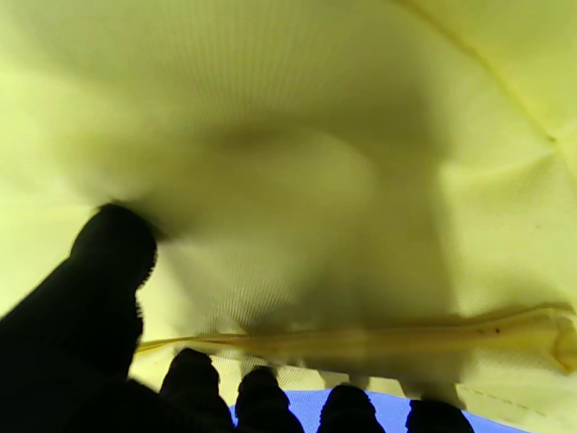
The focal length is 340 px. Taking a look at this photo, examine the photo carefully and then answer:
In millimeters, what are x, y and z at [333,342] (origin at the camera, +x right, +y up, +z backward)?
(16, -44, -117)

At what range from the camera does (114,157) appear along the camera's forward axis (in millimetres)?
101

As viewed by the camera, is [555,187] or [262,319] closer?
[555,187]

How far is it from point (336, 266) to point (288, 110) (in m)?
0.049

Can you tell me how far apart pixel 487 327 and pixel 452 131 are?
0.206 ft

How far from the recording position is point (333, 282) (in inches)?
4.22

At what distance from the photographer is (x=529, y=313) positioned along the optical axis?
9.9cm

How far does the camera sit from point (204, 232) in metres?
0.106

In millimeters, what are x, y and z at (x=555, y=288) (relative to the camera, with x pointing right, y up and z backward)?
(77, -21, -95)

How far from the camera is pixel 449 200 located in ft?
0.304

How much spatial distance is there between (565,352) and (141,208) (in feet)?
0.444

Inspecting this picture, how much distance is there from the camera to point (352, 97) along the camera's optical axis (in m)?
0.082

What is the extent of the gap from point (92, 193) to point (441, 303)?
0.116 metres

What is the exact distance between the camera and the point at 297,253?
105mm

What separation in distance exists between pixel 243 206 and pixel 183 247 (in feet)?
0.086

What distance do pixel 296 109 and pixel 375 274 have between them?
0.055 metres

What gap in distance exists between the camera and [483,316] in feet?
0.337

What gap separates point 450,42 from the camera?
7.4 centimetres

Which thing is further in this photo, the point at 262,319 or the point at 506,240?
the point at 262,319

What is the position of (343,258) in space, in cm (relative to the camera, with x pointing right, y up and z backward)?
(1.7, -1.3, -10.4)
